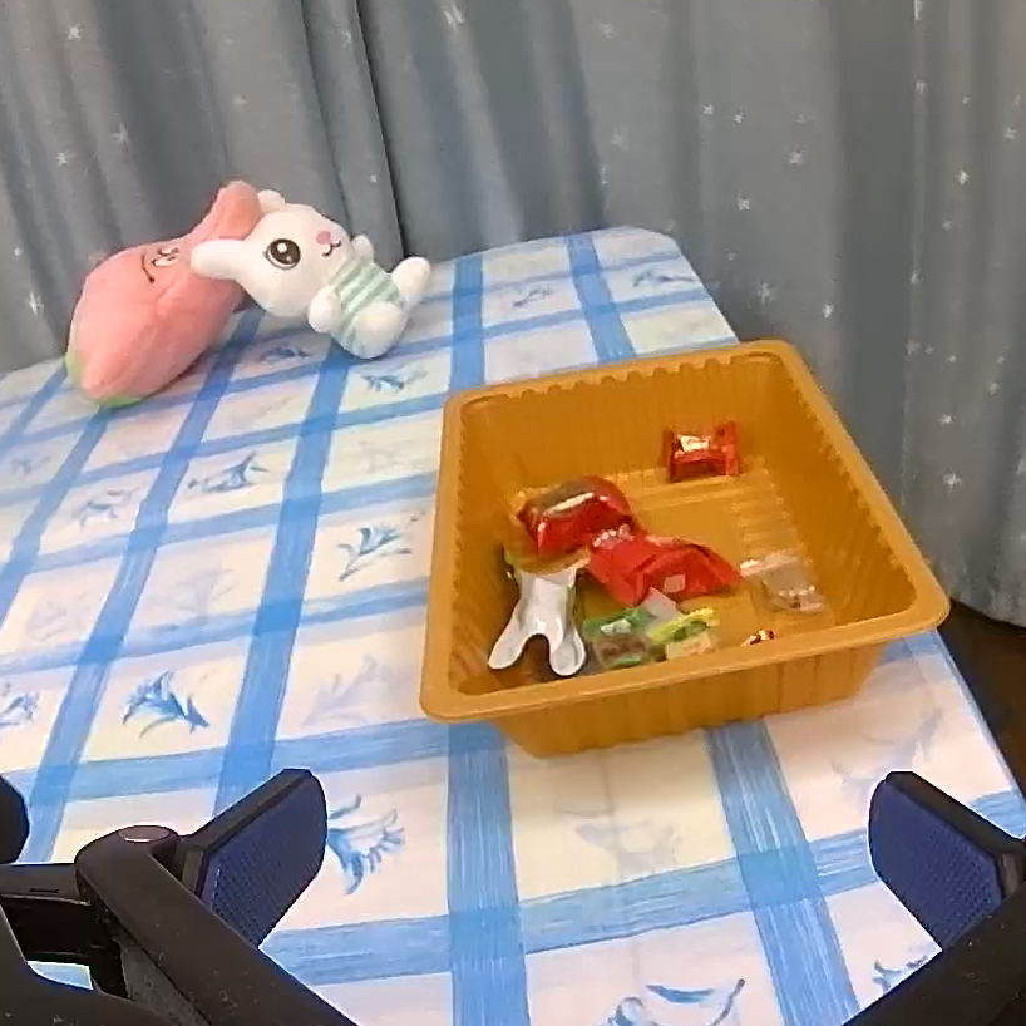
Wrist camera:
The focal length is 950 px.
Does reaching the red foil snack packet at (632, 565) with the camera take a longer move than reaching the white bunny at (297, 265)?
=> No.
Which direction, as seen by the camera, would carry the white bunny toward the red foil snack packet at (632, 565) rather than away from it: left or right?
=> Right.
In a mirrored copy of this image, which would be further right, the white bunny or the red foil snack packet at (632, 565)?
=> The white bunny.
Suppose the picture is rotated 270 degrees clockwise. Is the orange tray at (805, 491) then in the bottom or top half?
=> Top.
